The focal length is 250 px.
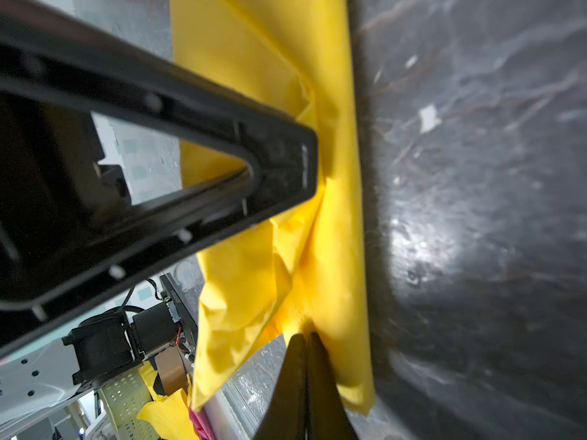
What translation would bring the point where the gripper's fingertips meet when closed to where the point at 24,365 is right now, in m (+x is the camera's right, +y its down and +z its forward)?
(-0.298, 0.102, 0.197)

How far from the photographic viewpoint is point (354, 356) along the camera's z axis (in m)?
0.077

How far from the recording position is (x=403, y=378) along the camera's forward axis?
0.073 metres

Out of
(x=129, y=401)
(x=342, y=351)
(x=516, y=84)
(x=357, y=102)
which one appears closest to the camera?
(x=516, y=84)

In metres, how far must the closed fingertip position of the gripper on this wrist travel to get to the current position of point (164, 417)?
0.783

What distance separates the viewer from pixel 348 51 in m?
0.054

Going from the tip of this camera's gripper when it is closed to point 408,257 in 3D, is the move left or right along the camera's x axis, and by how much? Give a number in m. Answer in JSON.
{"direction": "right", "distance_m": 0.024}

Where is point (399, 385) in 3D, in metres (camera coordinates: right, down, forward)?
(0.033, 0.048, 0.076)

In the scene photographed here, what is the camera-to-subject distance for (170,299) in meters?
0.460

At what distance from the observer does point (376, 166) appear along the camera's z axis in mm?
60

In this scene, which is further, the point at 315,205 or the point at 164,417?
the point at 164,417

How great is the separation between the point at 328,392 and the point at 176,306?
430mm

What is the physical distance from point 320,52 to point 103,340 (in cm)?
43.2

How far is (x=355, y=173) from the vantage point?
6.2 cm

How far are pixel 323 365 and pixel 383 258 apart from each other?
3.7cm

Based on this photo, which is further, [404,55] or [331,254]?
[331,254]

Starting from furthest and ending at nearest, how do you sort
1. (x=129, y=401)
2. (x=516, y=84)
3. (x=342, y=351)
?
1. (x=129, y=401)
2. (x=342, y=351)
3. (x=516, y=84)

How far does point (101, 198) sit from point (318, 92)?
0.218 feet

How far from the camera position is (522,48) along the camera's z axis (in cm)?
3.4

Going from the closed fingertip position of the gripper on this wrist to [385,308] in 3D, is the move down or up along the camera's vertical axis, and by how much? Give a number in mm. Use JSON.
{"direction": "up", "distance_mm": 23}

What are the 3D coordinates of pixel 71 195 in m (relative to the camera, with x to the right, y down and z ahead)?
(-0.055, -0.006, 0.064)

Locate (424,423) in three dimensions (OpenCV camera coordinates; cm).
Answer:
(3.9, 5.6, 7.2)

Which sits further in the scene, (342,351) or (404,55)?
(342,351)

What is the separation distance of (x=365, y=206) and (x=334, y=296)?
0.028 metres

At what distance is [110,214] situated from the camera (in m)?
0.074

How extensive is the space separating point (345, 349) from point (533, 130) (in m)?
0.069

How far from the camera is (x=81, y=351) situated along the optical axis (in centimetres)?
32.9
